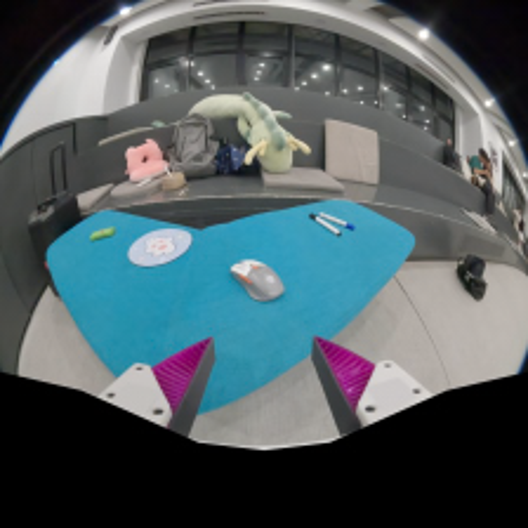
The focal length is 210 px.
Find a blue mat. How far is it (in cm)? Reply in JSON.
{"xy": [213, 295], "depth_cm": 39.9}
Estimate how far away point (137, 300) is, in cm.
37.0
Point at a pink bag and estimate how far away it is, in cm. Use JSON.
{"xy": [147, 161], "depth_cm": 115.7}
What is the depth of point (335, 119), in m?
1.547
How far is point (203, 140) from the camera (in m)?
1.107
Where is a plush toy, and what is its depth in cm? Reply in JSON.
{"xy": [265, 130], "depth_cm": 100.9}
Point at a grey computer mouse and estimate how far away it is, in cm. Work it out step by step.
Pixel: (255, 279)
Edge pixels: (246, 291), (269, 267)
Span in pixels = √((269 − 246)² + (291 − 267)²) = 33 px
True span ≈ 6.5 cm
Distance = focal length × true span / span in pixels = 210 × 6.5 / 33 = 41.4 cm
